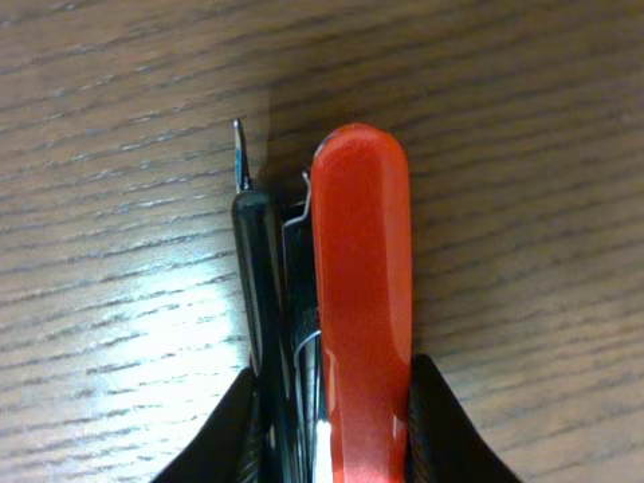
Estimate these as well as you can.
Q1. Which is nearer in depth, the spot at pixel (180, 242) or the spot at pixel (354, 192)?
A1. spot at pixel (354, 192)

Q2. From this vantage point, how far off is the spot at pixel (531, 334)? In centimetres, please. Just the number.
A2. 9.6

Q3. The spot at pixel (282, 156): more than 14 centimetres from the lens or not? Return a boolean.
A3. False

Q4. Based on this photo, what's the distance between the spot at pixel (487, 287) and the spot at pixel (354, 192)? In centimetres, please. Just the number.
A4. 4.1

